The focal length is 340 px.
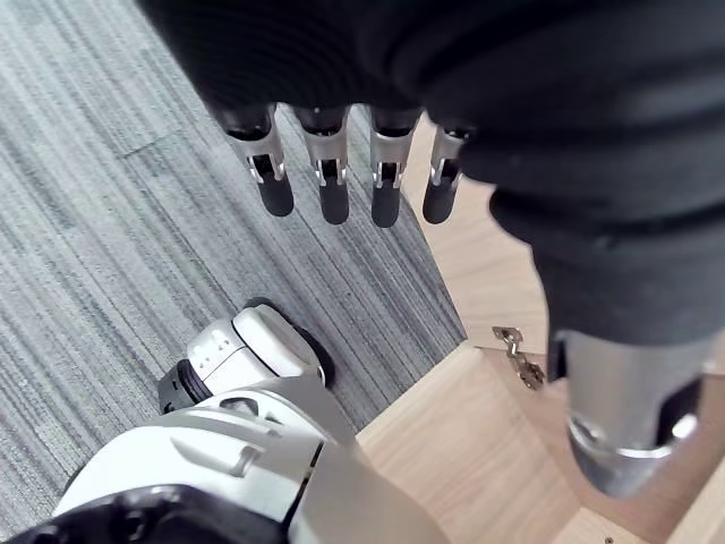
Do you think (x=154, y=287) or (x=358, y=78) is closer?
(x=358, y=78)

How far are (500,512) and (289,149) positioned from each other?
728 millimetres

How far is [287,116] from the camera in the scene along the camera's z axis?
620mm

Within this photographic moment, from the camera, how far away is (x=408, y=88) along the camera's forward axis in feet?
0.20

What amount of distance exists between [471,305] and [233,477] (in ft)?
1.66

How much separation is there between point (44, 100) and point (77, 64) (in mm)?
76

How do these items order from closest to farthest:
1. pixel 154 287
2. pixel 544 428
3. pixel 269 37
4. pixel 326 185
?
pixel 269 37 < pixel 326 185 < pixel 154 287 < pixel 544 428

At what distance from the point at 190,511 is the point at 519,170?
121mm

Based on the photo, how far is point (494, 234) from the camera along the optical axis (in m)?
0.45

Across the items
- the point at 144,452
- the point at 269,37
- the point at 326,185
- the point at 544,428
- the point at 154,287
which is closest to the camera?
the point at 269,37

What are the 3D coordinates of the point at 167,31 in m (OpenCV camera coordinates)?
(-0.037, -0.045, 0.062)

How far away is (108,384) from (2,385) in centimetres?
12.4

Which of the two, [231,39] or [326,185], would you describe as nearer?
[231,39]

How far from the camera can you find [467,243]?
1.688ft

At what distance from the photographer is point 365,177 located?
2.148 ft

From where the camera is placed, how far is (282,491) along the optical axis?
110 millimetres

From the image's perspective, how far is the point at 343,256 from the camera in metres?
0.62

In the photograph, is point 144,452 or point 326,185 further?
point 326,185

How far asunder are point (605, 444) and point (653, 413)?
13 mm

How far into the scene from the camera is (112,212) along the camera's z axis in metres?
0.52

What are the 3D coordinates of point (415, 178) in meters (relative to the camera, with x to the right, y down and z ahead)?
(0.070, -0.170, 0.570)

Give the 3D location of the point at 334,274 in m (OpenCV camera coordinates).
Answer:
(-0.069, -0.012, 0.614)

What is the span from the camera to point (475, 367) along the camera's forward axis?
60.4 centimetres
